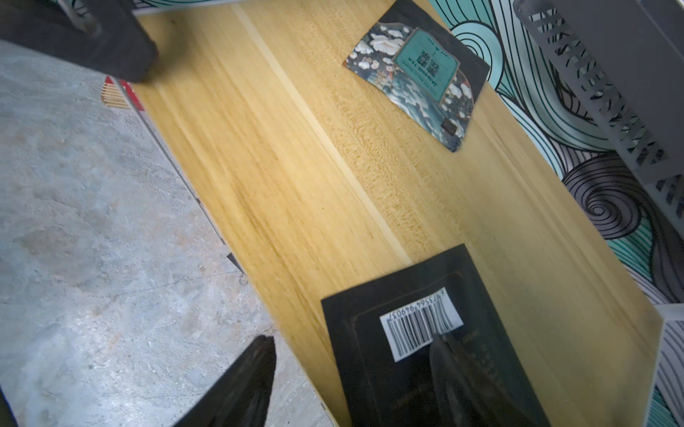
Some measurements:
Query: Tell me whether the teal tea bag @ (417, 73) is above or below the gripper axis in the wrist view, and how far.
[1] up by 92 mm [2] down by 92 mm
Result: [1]
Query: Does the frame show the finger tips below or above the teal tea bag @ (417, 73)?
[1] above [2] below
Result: [2]
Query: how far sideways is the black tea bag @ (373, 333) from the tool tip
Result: Right by 9 mm
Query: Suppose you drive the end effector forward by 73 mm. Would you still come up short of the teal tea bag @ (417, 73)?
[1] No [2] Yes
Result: [2]
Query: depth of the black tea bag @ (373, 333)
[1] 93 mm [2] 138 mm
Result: [1]
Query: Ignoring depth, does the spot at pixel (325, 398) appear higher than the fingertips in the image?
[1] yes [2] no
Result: [2]
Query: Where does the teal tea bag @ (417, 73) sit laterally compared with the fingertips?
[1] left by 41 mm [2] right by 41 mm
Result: [2]
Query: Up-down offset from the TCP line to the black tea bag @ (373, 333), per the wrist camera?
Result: Up by 7 mm
